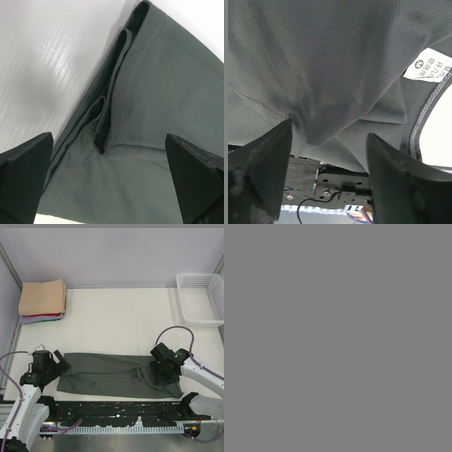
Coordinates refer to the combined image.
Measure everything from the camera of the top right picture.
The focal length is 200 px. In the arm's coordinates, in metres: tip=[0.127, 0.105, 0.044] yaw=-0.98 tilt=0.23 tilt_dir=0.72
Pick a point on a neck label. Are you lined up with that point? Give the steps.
Neck label: pixel (429, 65)
Where the gripper would land: (327, 120)
Gap right in the picture: about 0.076 m
Gap up in the picture: about 0.041 m
Picture right, in the arm's axes = (cos(yaw), sin(yaw)) = (cos(-0.98), sin(-0.98)) = (0.557, -0.830)
Picture up, in the arm's axes = (-sin(yaw), cos(yaw)) = (0.830, 0.557)
Move = gap right * picture right + gap up * picture up = 0.076 * (0.557, -0.830) + 0.041 * (0.830, 0.557) = (0.076, -0.040) m
New position = tip + move = (0.127, 0.105) + (0.076, -0.040) = (0.203, 0.065) m
Length of the move = sqrt(0.076^2 + (-0.040)^2) = 0.086 m
Lined up (within 0.02 m)? 0.086 >= 0.02, so no
